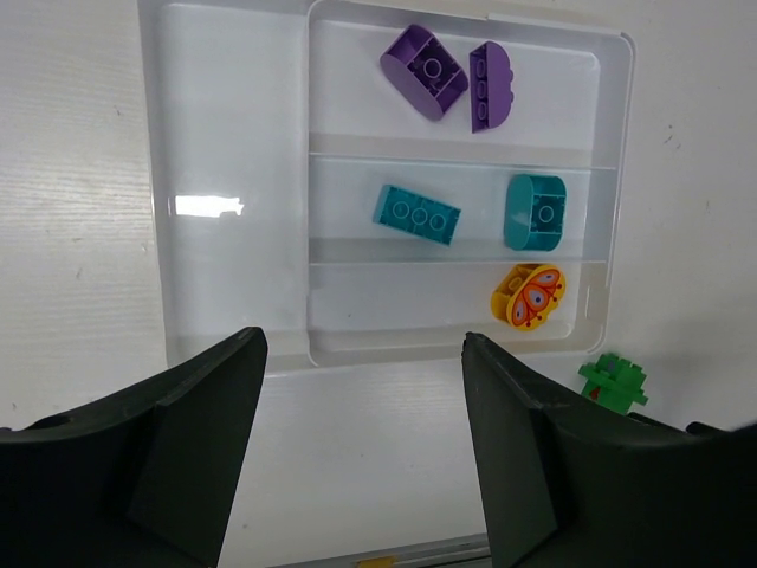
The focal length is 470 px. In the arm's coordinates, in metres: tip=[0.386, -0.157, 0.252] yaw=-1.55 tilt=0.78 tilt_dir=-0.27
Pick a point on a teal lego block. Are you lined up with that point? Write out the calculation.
Teal lego block: at (403, 210)
Where the gripper would land if lowered straight down: (293, 268)
Gap right in the picture: about 0.085 m
Gap up in the picture: about 0.046 m
Picture right, in the arm's axes = (cos(yaw), sin(yaw)) = (cos(-1.55), sin(-1.55)) = (0.021, -1.000)
Picture up, in the arm's axes = (-sin(yaw), cos(yaw)) = (1.000, 0.021)
Move = gap right * picture right + gap up * picture up = 0.085 * (0.021, -1.000) + 0.046 * (1.000, 0.021) = (0.048, -0.084) m
Goal = tip + move = (0.386, -0.157) + (0.048, -0.084) = (0.434, -0.241) m
Length of the move = sqrt(0.048^2 + (-0.084)^2) = 0.097 m
Lined up (within 0.02 m)? 0.097 >= 0.02, so no
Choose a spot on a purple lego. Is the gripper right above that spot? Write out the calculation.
Purple lego: at (416, 64)
Where the gripper would land if lowered straight down: (293, 268)
Gap right in the picture: about 0.087 m
Gap up in the picture: about 0.150 m
Picture right, in the arm's axes = (cos(yaw), sin(yaw)) = (cos(-1.55), sin(-1.55)) = (0.021, -1.000)
Picture up, in the arm's axes = (-sin(yaw), cos(yaw)) = (1.000, 0.021)
Move = gap right * picture right + gap up * picture up = 0.087 * (0.021, -1.000) + 0.150 * (1.000, 0.021) = (0.152, -0.084) m
Goal = tip + move = (0.386, -0.157) + (0.152, -0.084) = (0.538, -0.241) m
Length of the move = sqrt(0.152^2 + (-0.084)^2) = 0.174 m
Lined up (within 0.02 m)? 0.174 >= 0.02, so no
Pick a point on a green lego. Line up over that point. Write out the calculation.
Green lego: at (616, 379)
Where the gripper would land if lowered straight down: (293, 268)
Gap right in the picture: about 0.299 m
Gap up in the picture: about -0.109 m
Picture right, in the arm's axes = (cos(yaw), sin(yaw)) = (cos(-1.55), sin(-1.55)) = (0.021, -1.000)
Picture up, in the arm's axes = (-sin(yaw), cos(yaw)) = (1.000, 0.021)
Move = gap right * picture right + gap up * picture up = 0.299 * (0.021, -1.000) + (-0.109) * (1.000, 0.021) = (-0.103, -0.301) m
Goal = tip + move = (0.386, -0.157) + (-0.103, -0.301) = (0.283, -0.458) m
Length of the move = sqrt((-0.103)^2 + (-0.301)^2) = 0.318 m
Lined up to begin with (within 0.02 m)? 0.318 >= 0.02, so no
